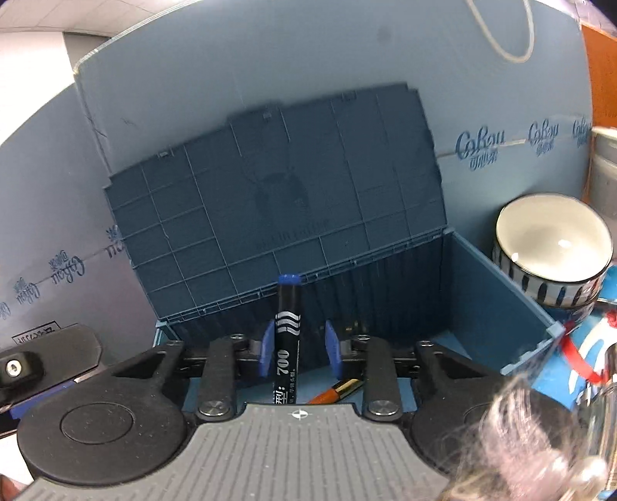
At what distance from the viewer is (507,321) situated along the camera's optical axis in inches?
5.03

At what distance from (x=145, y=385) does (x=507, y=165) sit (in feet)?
0.86

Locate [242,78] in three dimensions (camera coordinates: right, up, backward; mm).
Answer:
(-31, 98, -136)

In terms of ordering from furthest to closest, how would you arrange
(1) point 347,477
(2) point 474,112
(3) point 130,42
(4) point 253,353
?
(2) point 474,112, (3) point 130,42, (4) point 253,353, (1) point 347,477

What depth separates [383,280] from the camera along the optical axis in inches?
7.23

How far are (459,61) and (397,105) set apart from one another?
0.06m

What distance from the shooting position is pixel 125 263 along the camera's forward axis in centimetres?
21.6

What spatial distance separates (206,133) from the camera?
146 mm

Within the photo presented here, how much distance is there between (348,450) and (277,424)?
16 millimetres

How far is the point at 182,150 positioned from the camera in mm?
147

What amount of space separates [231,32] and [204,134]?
0.06 metres

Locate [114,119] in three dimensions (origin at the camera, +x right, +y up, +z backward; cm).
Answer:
(-11.2, 8.3, -13.4)

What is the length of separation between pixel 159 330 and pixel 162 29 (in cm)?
18.9

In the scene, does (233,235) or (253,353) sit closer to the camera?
(253,353)

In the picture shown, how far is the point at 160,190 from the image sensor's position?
15.2 cm

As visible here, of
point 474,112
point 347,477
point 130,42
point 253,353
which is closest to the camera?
point 347,477

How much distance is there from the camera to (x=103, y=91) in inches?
4.84

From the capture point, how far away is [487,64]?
137mm

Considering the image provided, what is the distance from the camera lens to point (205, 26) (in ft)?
0.38

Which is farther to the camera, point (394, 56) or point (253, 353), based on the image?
point (394, 56)

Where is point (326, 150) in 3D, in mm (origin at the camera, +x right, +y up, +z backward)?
(15, 59, -154)

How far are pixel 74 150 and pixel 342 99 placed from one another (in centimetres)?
19.3

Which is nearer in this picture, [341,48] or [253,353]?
[253,353]
